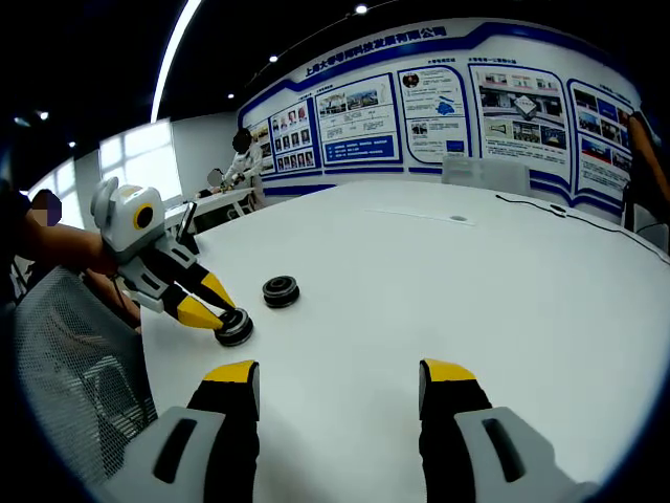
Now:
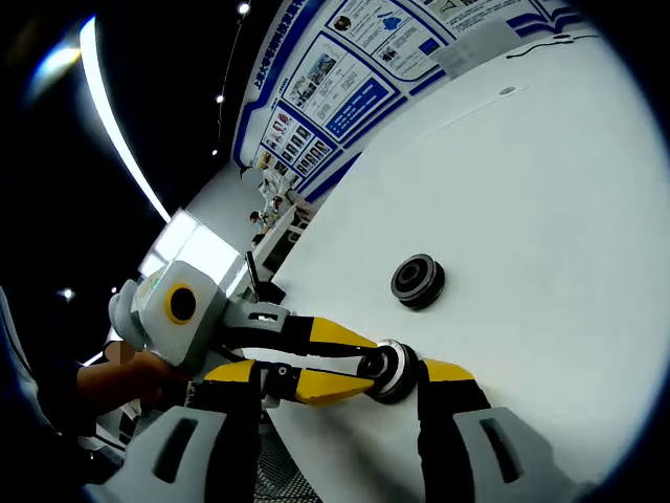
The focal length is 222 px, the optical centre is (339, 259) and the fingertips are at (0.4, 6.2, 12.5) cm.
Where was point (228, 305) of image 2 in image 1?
[163, 235]
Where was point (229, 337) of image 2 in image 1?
[152, 255]
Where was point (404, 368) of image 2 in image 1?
[241, 326]
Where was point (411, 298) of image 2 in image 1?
[269, 296]
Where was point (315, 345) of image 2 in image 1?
[202, 287]
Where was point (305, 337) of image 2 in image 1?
[198, 280]
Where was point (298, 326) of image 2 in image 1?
[198, 271]
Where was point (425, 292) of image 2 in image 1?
[279, 298]
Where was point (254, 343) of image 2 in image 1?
[165, 267]
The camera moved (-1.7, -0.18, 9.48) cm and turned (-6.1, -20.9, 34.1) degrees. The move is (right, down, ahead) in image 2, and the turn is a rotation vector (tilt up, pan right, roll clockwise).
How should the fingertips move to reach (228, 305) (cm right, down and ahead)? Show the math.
In image 1: (163, 235)
Lens distortion: too large to triangulate
Depth by eye ≈ 16.9 cm
Right of the camera ≈ -9.4 cm
Down from the camera ≈ 3.9 cm
Offset = (right, down, depth) - fingertips = (-9.4, 3.9, 16.9) - (0.4, 6.2, 12.5) = (-9.8, -2.3, 4.4) cm
Is that point where the fingertips would close? no
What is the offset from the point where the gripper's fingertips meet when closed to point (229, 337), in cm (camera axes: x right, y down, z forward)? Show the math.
In image 1: (152, 255)
Lens distortion: too large to triangulate
Depth by eye ≈ 15.5 cm
Right of the camera ≈ -8.8 cm
Down from the camera ≈ 6.3 cm
Offset = (right, down, depth) - fingertips = (-8.8, 6.3, 15.5) - (0.4, 6.2, 12.5) = (-9.2, 0.1, 3.0) cm
Is that point where the fingertips would close? no
